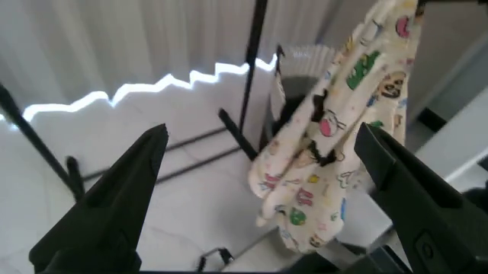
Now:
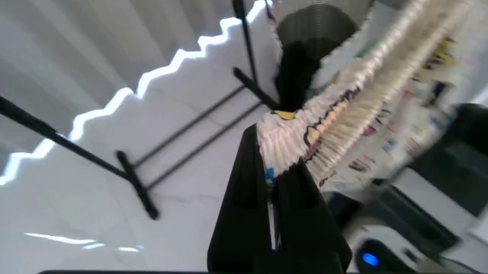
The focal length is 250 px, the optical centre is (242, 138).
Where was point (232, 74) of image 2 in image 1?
[216, 114]
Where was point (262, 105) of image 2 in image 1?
[241, 151]
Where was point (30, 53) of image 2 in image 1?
[12, 22]
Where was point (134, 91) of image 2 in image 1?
[110, 98]
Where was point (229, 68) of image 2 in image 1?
[215, 108]
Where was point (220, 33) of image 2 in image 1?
[213, 73]
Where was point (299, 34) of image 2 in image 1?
[289, 96]
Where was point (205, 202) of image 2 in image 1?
[157, 237]
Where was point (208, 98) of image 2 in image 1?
[187, 129]
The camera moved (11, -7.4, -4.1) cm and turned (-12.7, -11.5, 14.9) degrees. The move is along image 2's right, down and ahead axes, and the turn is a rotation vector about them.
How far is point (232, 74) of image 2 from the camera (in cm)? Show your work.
Match in image 1: (216, 114)
Lens distortion: small
Without the rotation = (216, 114) rotated by (12.7, 11.5, -14.9) degrees = (253, 58)
Shift in x = 253 − 232 = 21 px
Pixels from centre = 253 − 242 = 11 px
Depth = (focal length × move right − pixels from centre × move ahead) / shift = (250 × 11 − 11 × (-4.1)) / 21 = (2750 − (-45.1)) / 21 = 2795.1 / 21 = 133.1 cm
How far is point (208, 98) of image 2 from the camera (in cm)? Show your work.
Match in image 1: (187, 129)
Lens distortion: small
Without the rotation = (187, 129) rotated by (12.7, 11.5, -14.9) degrees = (229, 82)
Shift in x = 229 − 208 = 21 px
Pixels from centre = 229 − 242 = -13 px
Depth = (focal length × move right − pixels from centre × move ahead) / shift = (250 × 11 − (-13) × (-4.1)) / 21 = (2750 − 53.3) / 21 = 2696.7 / 21 = 128.4 cm
